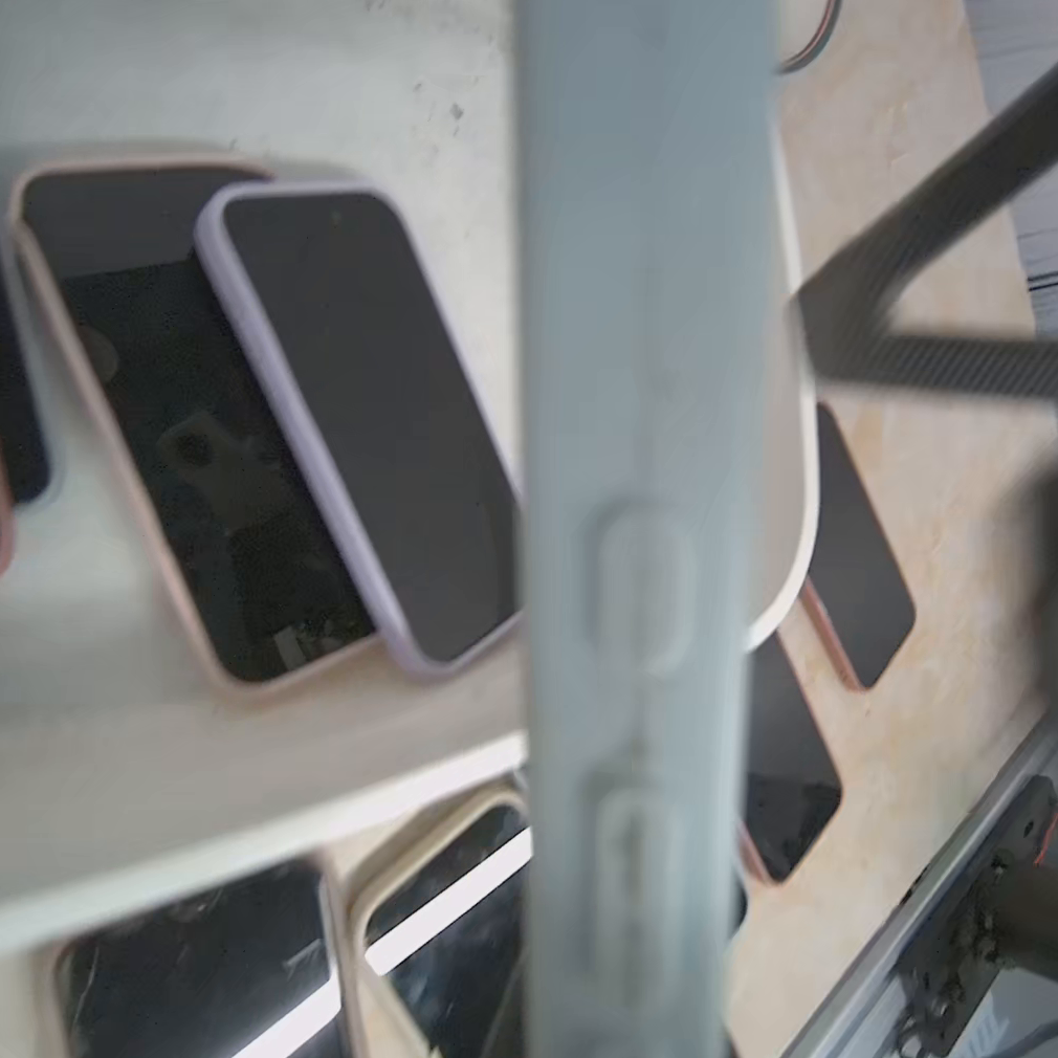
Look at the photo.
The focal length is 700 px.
Not the length, the width: how wide is the phone @ (x=308, y=255)?
[a] 1.8 inches
[b] 2.7 inches
=> b
Camera-to-phone @ (x=308, y=255) range?
[a] 18.7 inches
[b] 38.7 inches
[c] 9.0 inches
=> c
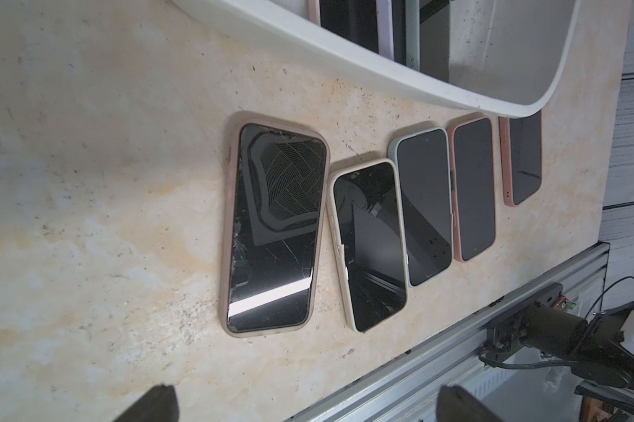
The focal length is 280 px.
Camera-to-phone @ (x=278, y=154) range?
[a] 15.8 inches
[b] 8.3 inches
=> b
